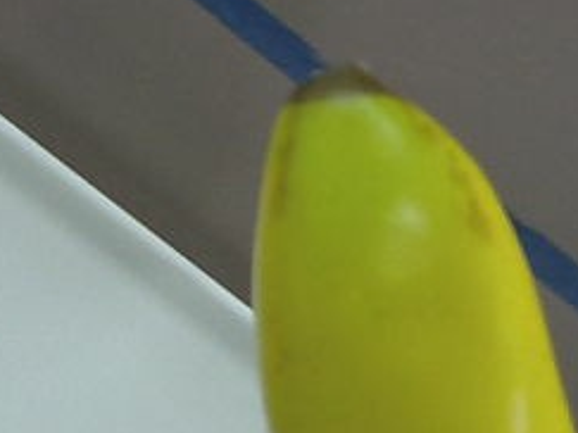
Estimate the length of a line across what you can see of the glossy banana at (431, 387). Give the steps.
True size ≈ 4.3 cm
Endpoints: (269, 421), (553, 363)
Size in the image = √((553 - 269)² + (421 - 363)²) = 290 px
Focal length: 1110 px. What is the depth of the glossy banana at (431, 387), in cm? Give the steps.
Depth = focal length · true size / size in the image = 1110 · 4.3 / 290 = 16.5 cm
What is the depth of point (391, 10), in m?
0.286
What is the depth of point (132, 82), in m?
0.275
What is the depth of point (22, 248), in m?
0.268
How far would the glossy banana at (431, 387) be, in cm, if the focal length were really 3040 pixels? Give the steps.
Depth = focal length · true size / size in the image = 3040 · 4.3 / 290 = 45.1 cm
